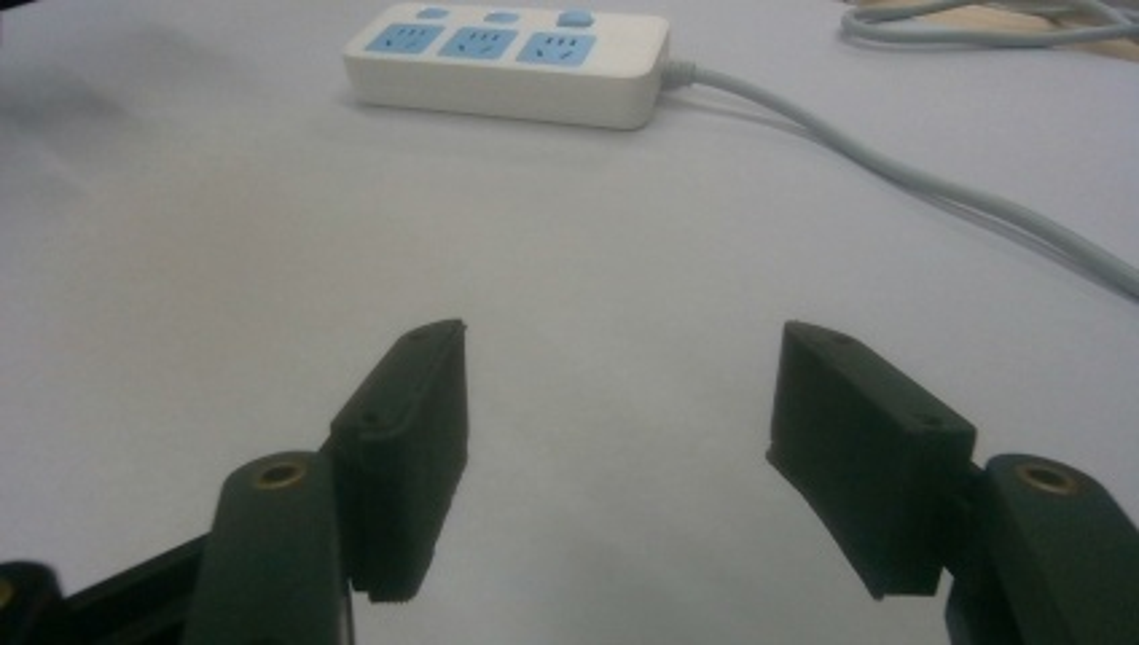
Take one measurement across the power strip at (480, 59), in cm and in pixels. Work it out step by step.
Real size ~ 16.4 cm
Edge pixels: (344, 49), (658, 74)
Size in the image = sqrt((658 - 344)**2 + (74 - 49)**2) = 315 px
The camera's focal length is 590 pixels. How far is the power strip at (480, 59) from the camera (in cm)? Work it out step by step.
Depth = focal length * real size / size in the image = 590 * 16.4 / 315 = 30.7 cm
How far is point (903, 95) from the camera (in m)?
0.304
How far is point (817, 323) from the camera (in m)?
0.208
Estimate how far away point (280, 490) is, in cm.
6.3
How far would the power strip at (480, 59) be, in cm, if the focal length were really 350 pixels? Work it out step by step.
Depth = focal length * real size / size in the image = 350 * 16.4 / 315 = 18.2 cm
